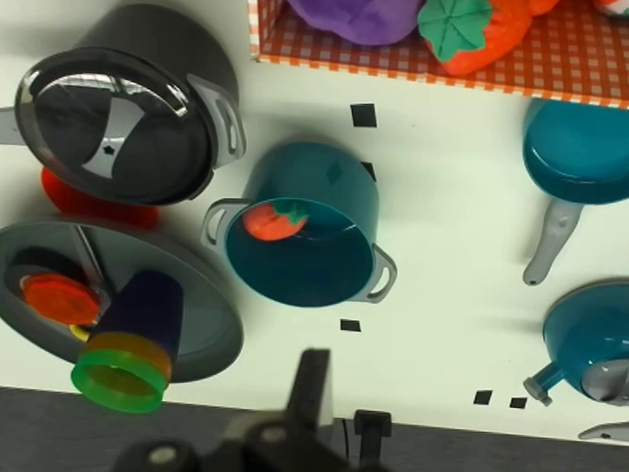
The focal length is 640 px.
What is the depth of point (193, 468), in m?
0.108
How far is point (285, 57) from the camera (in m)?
0.341
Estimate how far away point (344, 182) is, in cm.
46.4
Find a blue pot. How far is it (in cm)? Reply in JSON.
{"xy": [314, 269], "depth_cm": 53.3}
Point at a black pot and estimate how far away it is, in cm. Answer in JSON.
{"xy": [121, 115], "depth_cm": 37.9}
